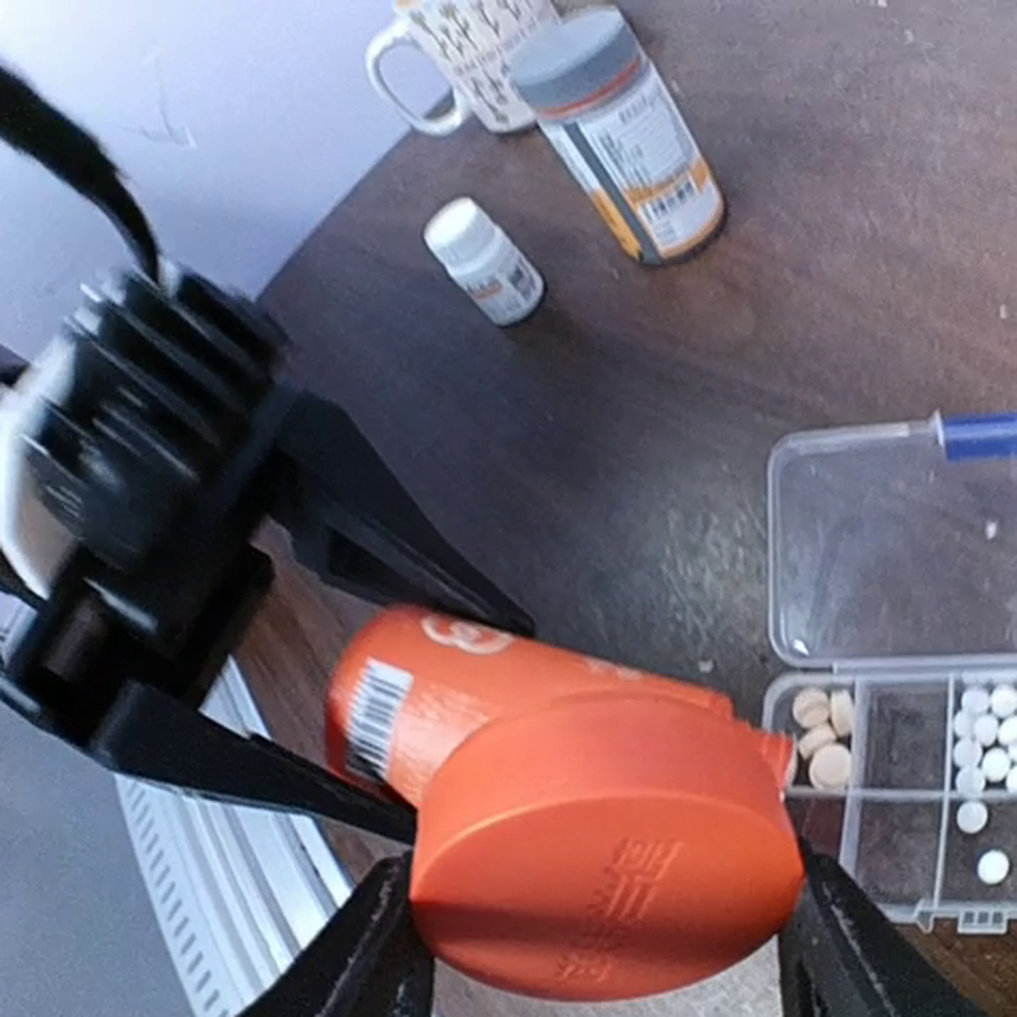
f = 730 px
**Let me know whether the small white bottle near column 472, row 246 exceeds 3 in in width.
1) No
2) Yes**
1)

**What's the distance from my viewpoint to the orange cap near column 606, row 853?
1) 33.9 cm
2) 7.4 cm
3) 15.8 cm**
2)

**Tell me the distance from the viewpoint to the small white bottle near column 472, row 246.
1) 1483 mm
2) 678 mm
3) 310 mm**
3)

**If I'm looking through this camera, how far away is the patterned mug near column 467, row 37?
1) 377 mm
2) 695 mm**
1)

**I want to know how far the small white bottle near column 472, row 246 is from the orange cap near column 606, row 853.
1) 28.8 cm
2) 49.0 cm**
1)

